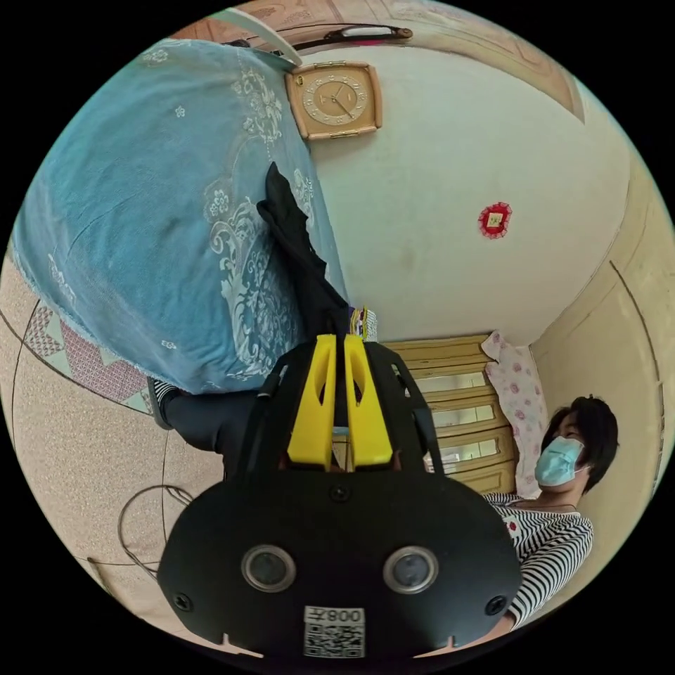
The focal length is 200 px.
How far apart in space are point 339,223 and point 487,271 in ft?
3.961

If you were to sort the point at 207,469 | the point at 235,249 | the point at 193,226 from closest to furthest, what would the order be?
1. the point at 193,226
2. the point at 235,249
3. the point at 207,469

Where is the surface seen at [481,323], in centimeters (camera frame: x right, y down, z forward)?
(159.3, -22.2, 187.4)

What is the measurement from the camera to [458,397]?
1.795 meters

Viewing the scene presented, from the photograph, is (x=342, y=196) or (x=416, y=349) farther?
(x=416, y=349)

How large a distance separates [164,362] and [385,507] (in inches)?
14.87

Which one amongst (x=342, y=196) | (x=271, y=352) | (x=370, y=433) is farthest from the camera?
(x=342, y=196)

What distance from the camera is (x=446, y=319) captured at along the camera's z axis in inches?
73.32

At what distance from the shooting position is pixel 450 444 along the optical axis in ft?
5.254

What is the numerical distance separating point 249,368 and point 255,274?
0.175m

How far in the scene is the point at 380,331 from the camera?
211.2 cm

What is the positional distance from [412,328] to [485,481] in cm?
179.3

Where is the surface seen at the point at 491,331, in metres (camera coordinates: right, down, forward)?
(1.862, -0.139, 1.997)

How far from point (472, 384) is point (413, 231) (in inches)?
65.48

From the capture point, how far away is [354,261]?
4.307 ft

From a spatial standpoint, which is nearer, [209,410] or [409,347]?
[209,410]

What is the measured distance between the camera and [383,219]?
1020 mm

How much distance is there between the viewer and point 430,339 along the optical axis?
7.173 feet

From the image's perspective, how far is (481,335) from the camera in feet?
6.721

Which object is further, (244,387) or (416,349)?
(416,349)

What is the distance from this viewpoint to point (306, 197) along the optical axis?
0.652 metres

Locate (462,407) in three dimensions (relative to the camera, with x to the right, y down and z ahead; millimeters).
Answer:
(1259, 663, 1740)

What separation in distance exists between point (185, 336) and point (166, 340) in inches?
1.16
